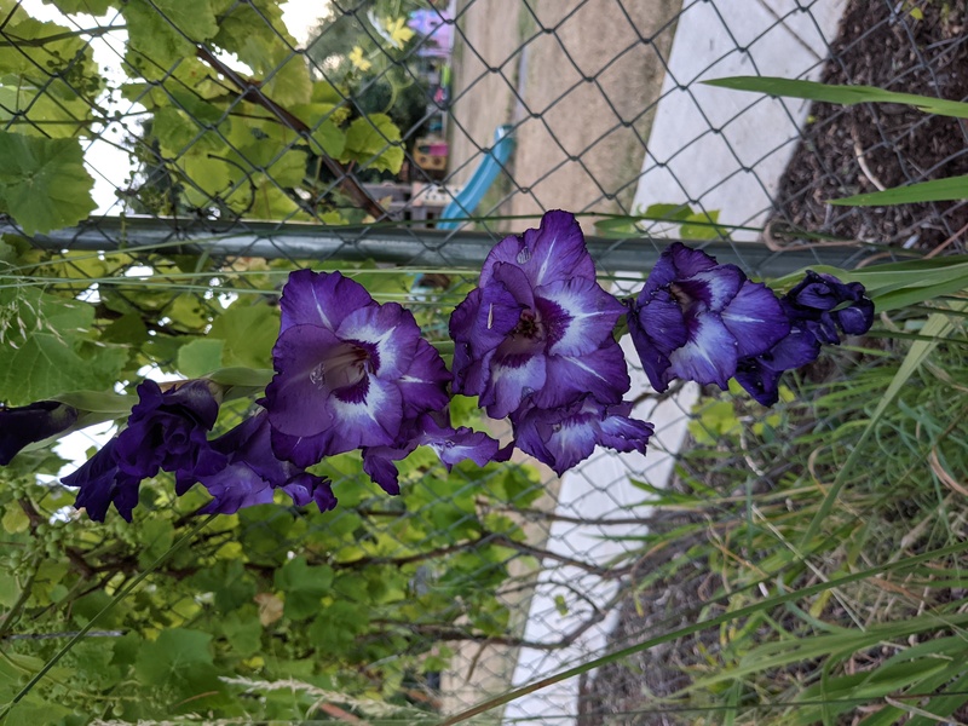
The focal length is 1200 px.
viewer distance to the purple petal at <545, 252>:
27 inches
the green leaf at <172, 655> depth (from camera):
47 inches
lens-to-pixel <76, 186> distance:
42 inches
straight-line distance the purple petal at <545, 252> to the green leaf at <172, 655>:
28 inches
depth at the dark purple flower center at <346, 366>:
28 inches
